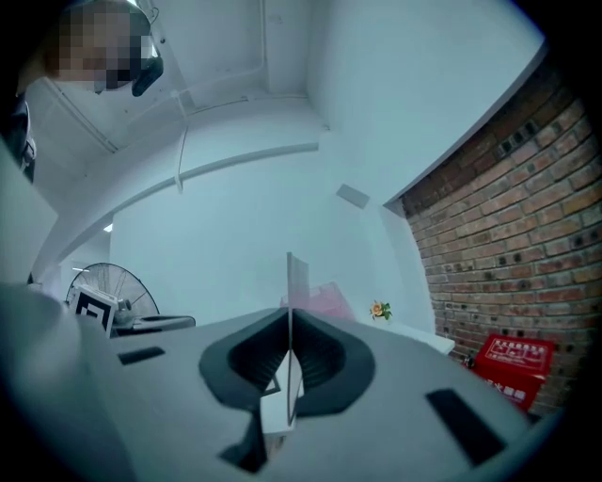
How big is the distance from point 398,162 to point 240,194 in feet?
3.281

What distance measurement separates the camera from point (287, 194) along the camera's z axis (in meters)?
0.970

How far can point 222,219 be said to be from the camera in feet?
2.939

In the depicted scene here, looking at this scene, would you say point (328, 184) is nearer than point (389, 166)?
No

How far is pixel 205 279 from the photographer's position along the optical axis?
2.617ft

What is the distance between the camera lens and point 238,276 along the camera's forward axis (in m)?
0.820

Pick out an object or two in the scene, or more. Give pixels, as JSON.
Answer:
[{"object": "notebook", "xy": [293, 278]}]

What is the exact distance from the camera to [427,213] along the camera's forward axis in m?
0.633

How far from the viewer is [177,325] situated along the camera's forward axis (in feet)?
0.576

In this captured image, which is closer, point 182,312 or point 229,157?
point 182,312

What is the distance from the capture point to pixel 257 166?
1.015 m

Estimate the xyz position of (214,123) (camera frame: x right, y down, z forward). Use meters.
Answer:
(-0.822, -1.139, 1.034)

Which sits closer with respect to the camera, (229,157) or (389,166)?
(389,166)

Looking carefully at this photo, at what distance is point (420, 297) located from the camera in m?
0.693

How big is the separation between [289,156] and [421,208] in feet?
3.318

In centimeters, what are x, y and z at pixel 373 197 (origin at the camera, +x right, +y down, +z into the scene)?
(48.5, -27.9, 83.9)

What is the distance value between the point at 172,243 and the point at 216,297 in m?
0.529

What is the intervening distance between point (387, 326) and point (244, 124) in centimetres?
180.3
